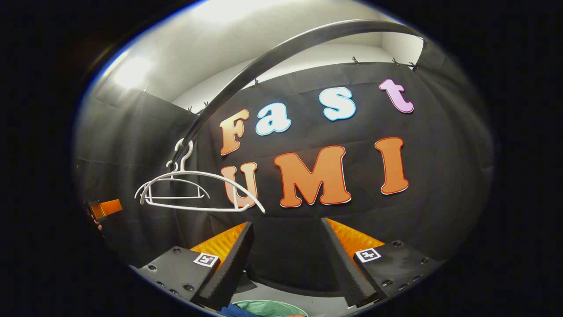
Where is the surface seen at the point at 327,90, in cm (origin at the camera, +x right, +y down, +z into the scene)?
(29.4, -54.5, 80.1)

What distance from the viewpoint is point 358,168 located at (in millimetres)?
631

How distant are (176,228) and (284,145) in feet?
3.269

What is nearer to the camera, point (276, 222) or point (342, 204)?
point (342, 204)

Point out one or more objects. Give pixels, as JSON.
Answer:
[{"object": "green hamper", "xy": [268, 307]}]

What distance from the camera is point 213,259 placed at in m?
0.064

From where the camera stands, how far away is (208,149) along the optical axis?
1080 mm

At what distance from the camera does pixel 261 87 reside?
1.025 meters

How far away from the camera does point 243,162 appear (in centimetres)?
91.6

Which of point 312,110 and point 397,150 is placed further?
point 312,110

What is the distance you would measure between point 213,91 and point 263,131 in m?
1.304

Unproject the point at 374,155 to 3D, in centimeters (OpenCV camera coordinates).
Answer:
(46.2, -3.5, 61.0)

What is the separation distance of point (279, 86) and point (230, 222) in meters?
1.223

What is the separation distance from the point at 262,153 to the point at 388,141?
744 mm

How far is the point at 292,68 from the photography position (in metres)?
1.339

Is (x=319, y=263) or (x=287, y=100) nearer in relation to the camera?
(x=319, y=263)

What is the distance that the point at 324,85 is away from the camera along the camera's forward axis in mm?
819

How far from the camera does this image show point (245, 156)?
36.13 inches
